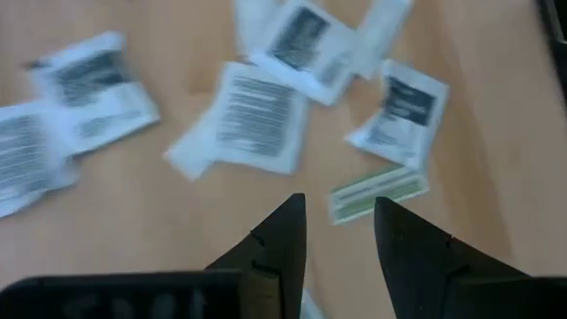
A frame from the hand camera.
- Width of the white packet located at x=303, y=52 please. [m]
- 0.058 m
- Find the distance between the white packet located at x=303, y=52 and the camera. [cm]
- 18.5 cm
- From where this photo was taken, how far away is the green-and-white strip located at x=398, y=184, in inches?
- 7.4 in
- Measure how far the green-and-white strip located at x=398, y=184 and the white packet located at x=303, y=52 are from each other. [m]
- 0.095 m
